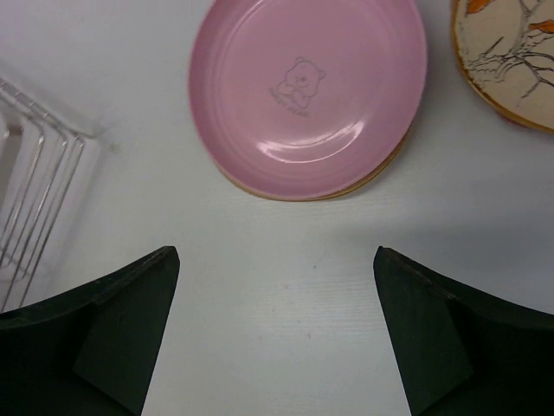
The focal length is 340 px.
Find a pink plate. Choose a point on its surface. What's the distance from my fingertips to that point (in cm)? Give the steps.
Where the fingertips would meet: at (274, 254), depth ≈ 14.9 cm
Pink plate: at (306, 87), depth ≈ 29.0 cm
Forward = object depth - fingertip depth = 29.0 - 14.9 = 14.1 cm
Right of the fingertips ≈ 2.8 cm
Down from the fingertips ≈ -12.2 cm
Straight-line distance = √(forward² + right² + down²) = √(14.1² + 2.8² + (-12.2)²) = 18.9 cm
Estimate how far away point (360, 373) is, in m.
0.309
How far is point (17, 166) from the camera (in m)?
0.455
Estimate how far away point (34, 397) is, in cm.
6.6
